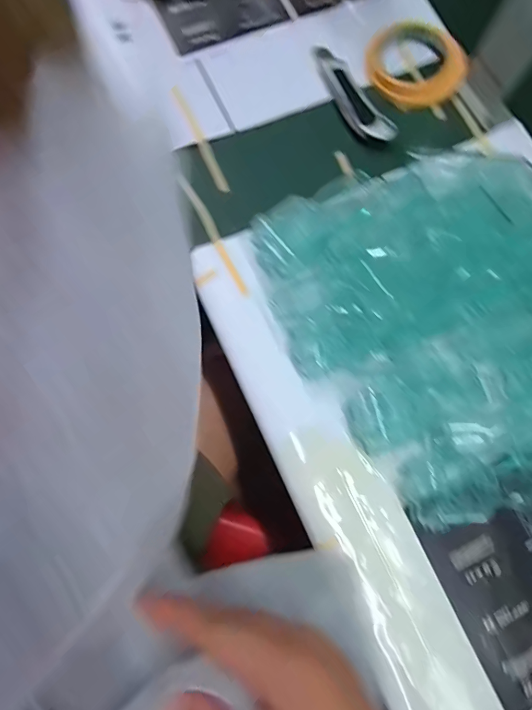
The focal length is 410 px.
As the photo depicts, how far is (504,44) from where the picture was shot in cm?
42.7

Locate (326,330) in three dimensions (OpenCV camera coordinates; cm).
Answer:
(5.4, -2.2, 36.5)

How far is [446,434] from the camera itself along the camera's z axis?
36.3cm

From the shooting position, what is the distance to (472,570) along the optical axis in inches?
13.81

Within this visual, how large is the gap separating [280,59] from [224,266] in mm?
301

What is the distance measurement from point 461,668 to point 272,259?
0.381 metres

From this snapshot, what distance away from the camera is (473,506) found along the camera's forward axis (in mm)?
331

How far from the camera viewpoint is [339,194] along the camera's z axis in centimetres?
38.3

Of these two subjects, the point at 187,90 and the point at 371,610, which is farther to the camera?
the point at 187,90

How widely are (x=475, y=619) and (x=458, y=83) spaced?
1.777 feet

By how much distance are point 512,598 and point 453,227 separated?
12.65 inches

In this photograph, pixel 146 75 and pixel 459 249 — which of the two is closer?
pixel 459 249

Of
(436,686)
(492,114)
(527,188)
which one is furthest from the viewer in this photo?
(492,114)

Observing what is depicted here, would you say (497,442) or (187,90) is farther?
(187,90)

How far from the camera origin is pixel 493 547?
353 mm

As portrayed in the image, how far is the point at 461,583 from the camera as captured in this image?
13.68 inches

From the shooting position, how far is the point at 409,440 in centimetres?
35.2

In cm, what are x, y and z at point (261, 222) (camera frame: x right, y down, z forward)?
(-0.4, -11.9, 36.5)

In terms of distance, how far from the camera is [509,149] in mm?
438

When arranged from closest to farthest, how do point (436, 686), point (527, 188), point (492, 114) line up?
point (436, 686) → point (527, 188) → point (492, 114)

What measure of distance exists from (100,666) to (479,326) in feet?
1.198

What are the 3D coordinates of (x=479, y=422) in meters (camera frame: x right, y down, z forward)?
(0.189, 0.059, 0.360)

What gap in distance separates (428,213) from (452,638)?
0.364 metres
